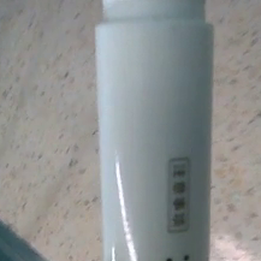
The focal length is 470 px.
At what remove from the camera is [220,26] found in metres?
0.22

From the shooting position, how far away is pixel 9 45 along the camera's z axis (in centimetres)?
34.3

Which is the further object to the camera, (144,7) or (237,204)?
(237,204)

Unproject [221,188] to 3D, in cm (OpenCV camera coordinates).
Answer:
(4.2, 2.7, 21.5)

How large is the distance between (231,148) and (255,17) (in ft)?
0.19

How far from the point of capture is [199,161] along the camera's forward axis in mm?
60

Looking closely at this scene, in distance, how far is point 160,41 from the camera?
5.7 centimetres

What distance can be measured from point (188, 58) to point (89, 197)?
0.23 metres

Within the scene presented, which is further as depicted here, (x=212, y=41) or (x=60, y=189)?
(x=60, y=189)

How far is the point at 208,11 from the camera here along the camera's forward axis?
8.91 inches

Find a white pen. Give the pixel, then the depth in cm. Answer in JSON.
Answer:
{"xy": [153, 195], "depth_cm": 5.9}

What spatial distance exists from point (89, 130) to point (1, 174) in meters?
0.10

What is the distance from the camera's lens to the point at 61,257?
29.5 cm

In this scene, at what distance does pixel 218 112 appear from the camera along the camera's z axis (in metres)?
0.22

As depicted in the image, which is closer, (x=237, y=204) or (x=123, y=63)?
(x=123, y=63)

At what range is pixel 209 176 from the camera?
63 millimetres

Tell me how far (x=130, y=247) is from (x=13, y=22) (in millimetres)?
303

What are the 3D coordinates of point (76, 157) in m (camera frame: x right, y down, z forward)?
(-0.032, 0.017, 0.288)
